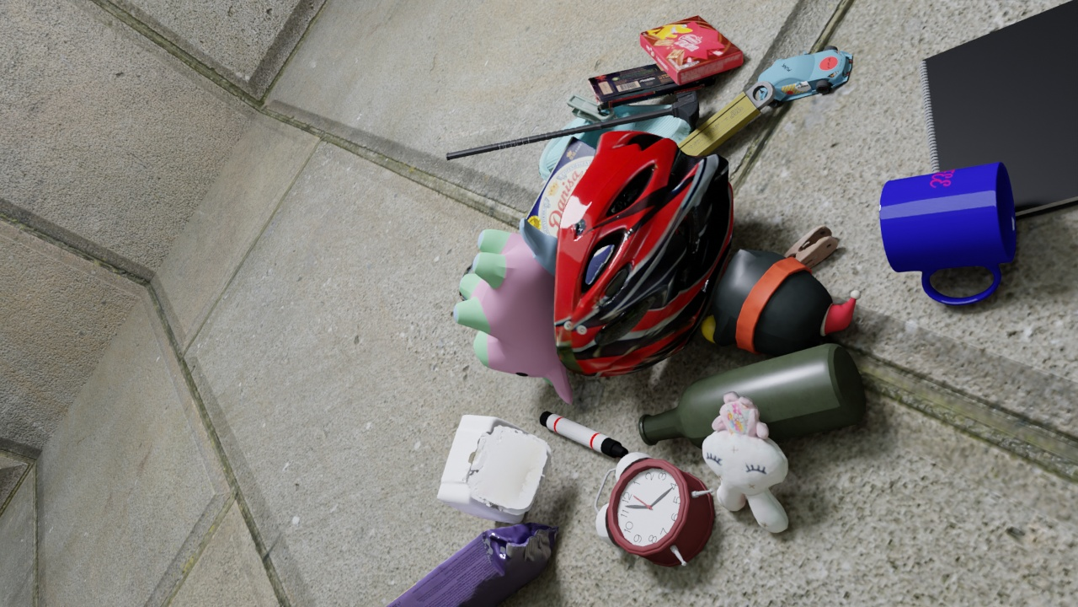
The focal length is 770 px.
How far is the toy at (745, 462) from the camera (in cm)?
66.3
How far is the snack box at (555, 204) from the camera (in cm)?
96.9
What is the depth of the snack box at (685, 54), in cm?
101.1
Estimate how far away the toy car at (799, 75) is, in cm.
87.6
